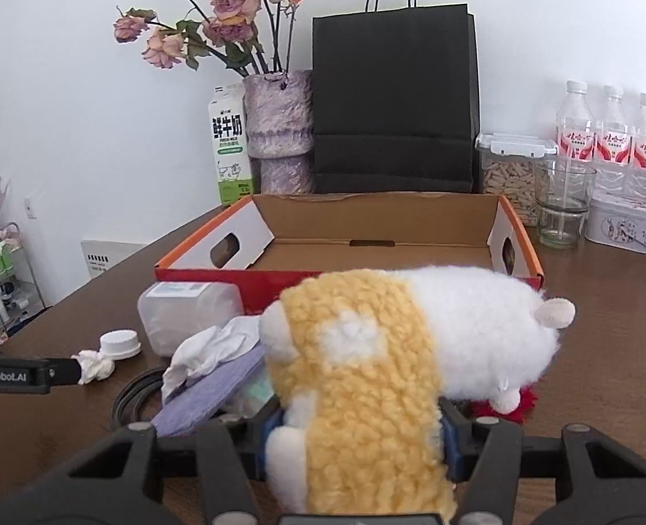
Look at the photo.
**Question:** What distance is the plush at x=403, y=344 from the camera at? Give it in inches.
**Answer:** about 4.6 in

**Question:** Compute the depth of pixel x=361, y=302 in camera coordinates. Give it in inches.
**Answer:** about 4.9 in

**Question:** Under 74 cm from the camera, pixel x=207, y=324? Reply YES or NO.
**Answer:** YES

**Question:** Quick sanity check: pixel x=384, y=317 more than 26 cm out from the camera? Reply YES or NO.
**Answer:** NO

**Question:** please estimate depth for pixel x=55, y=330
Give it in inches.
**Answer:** about 17.0 in

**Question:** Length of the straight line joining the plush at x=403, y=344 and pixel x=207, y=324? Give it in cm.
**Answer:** about 22.5 cm

